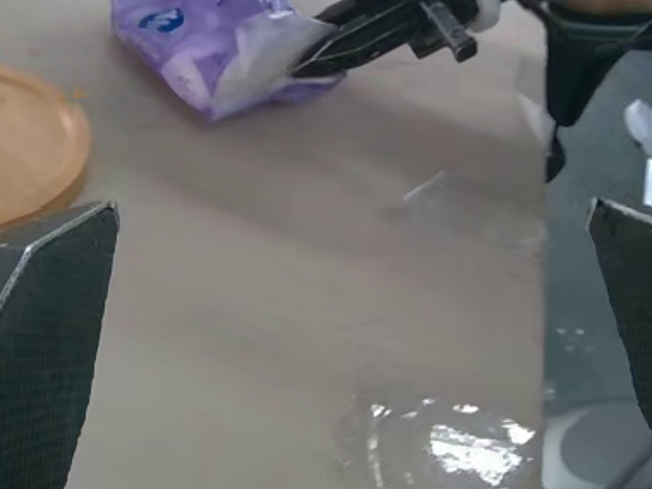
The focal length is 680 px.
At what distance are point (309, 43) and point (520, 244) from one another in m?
0.144

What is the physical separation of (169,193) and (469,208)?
0.146 metres

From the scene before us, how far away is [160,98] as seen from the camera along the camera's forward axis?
1.142ft

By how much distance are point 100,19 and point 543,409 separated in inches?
12.83

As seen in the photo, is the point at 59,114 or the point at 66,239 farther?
the point at 59,114

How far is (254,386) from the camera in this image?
23.3cm

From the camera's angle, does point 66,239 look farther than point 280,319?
No

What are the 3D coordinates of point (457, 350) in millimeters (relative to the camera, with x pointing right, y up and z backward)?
(50, -41, -270)

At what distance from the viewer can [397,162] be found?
354mm

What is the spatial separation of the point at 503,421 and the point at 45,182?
197mm

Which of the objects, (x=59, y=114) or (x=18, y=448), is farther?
(x=59, y=114)

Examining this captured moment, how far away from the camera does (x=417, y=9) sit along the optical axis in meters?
0.341

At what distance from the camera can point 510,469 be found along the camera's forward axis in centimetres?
23.8

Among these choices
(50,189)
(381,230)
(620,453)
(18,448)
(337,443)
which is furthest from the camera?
(620,453)

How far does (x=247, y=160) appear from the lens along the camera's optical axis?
0.324 meters

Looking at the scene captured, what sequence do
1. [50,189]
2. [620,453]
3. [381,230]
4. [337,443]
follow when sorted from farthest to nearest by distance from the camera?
1. [620,453]
2. [381,230]
3. [50,189]
4. [337,443]

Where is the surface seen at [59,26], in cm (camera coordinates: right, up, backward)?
(-15.7, 12.8, -38.1)

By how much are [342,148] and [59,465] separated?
0.935 feet

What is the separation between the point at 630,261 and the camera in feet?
0.309

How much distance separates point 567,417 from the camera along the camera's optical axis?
0.417 m

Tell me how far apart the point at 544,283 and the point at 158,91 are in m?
0.215

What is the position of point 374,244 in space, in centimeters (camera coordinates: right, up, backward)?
(2.1, 0.0, -30.4)

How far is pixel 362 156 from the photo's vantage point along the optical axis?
1.146 feet
